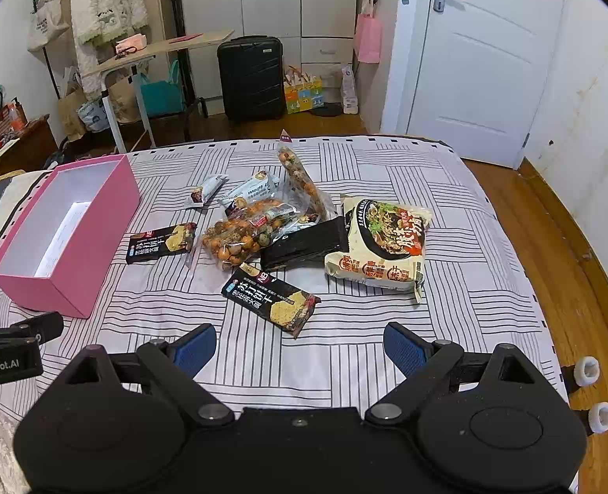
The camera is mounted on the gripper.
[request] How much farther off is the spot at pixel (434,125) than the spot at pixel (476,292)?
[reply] Seen from the camera, the spot at pixel (434,125) lies further off than the spot at pixel (476,292) by about 98 cm.
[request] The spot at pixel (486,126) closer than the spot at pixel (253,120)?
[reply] Yes
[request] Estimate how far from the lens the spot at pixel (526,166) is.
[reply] From where the picture was taken, the spot at pixel (526,166) is about 140 cm away.
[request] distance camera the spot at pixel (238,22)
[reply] The estimated depth of the spot at pixel (238,22) from the camera is 133 cm.
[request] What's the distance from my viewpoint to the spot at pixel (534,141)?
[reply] By my estimate, the spot at pixel (534,141) is 128 cm from the camera.
